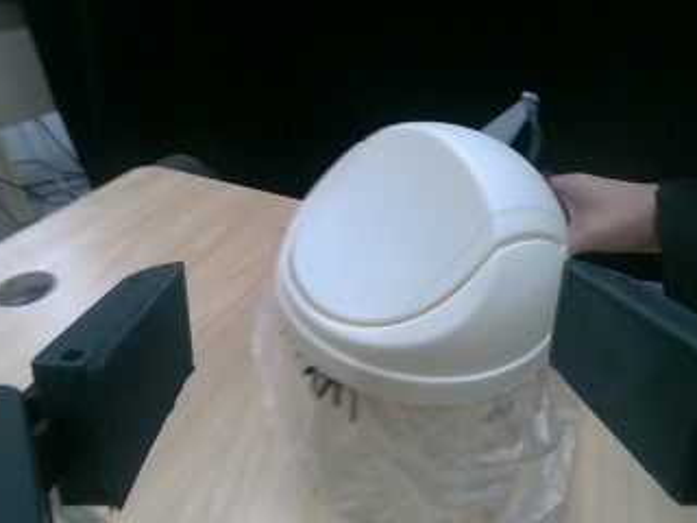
* **the white domed lid at (421, 249) distance from viewpoint:** 18.3 cm
* **point (264, 214) distance from viewpoint:** 51.9 cm
* **sensor-to-point (626, 140) distance:** 87.1 cm
* **estimated 3D distance, the white domed lid at (421, 249) to point (641, 354):** 10.9 cm
* **viewer distance to point (358, 59):** 101.7 cm
* **deeper object, point (458, 351) vs point (641, 354):** Point (458, 351)
* **point (687, 110) depth from viewpoint:** 80.8 cm
